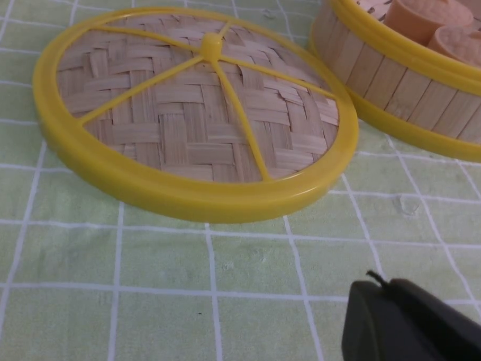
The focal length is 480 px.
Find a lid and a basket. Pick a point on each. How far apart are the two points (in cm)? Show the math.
Lid: pixel (193, 94), depth ≈ 31.9 cm
Basket: pixel (452, 107), depth ≈ 33.9 cm
Difference across the image ≈ 18.3 cm
Depth difference = 33.9 - 31.9 = 2.0 cm
Total distance = sqrt(difference across the image^2 + depth difference^2) = sqrt(18.3^2 + 2.0^2) = 18.4 cm
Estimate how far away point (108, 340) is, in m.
0.226
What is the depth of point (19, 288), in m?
0.236
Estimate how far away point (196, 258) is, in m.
0.266
